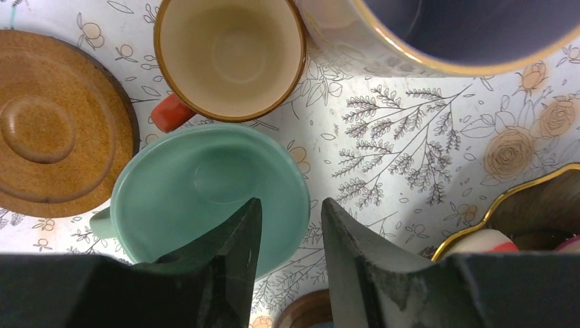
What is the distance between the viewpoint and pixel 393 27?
17.5 centimetres

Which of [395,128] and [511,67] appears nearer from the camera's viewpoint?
[511,67]

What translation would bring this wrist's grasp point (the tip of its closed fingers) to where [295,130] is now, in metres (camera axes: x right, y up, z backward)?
(0.003, 0.042, -0.046)

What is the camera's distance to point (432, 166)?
213mm

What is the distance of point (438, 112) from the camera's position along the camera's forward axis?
202mm

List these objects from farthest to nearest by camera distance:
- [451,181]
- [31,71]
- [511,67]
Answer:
[451,181], [31,71], [511,67]

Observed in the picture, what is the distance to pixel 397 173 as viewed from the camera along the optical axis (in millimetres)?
212

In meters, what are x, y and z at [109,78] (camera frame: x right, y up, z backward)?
(-0.106, 0.051, -0.169)

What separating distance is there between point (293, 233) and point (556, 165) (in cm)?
21.6

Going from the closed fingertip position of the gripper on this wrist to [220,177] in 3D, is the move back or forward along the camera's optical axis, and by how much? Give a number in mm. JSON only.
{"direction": "forward", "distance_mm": 38}

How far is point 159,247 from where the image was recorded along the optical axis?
15.5 cm

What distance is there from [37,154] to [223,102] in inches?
5.22

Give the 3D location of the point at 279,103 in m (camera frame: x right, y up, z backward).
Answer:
(-0.006, 0.030, -0.137)

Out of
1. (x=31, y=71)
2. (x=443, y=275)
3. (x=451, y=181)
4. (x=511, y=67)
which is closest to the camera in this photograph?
(x=443, y=275)

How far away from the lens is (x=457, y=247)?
18.7 centimetres

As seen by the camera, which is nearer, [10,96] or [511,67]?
[511,67]

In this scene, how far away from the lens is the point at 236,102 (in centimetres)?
13.6

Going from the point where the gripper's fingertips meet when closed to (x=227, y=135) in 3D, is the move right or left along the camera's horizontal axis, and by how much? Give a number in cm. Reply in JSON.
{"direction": "left", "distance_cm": 3.1}

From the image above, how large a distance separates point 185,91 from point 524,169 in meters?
0.243

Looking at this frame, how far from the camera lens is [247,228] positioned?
0.107 meters

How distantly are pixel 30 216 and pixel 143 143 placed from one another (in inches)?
3.41

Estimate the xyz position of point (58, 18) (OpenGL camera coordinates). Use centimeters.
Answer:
(-13.1, 8.3, -16.4)

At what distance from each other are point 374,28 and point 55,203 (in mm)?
213

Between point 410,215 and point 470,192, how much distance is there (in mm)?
49

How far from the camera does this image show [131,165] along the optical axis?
0.132 metres

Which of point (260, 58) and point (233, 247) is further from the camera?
point (260, 58)

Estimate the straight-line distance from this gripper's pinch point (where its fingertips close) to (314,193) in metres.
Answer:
0.063
